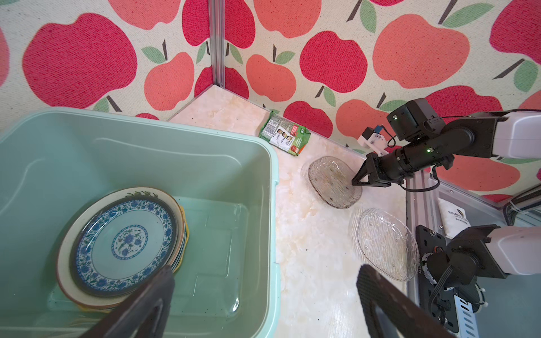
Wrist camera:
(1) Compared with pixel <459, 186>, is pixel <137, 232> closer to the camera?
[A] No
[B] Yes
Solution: [B]
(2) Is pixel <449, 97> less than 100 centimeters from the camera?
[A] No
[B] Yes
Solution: [B]
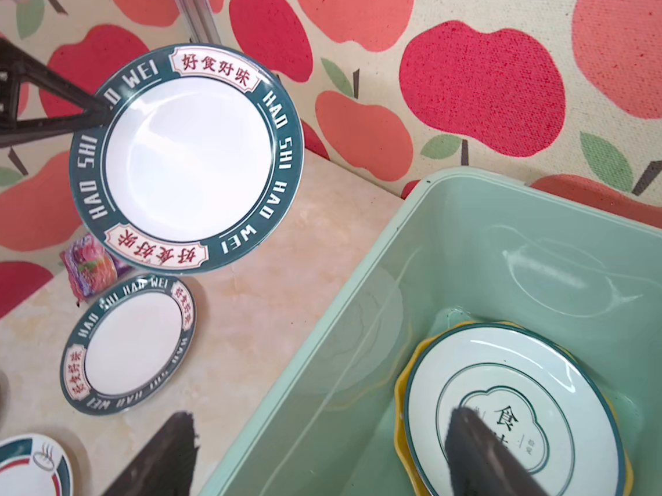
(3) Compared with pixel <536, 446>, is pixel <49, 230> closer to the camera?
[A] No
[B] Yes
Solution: [A]
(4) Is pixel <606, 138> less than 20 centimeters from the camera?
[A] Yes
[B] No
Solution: [B]
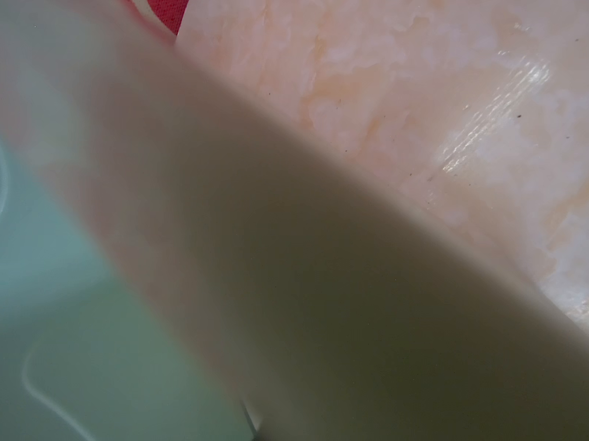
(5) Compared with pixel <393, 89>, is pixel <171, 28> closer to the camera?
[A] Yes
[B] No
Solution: [B]
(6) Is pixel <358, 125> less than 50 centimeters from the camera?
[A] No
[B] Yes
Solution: [B]
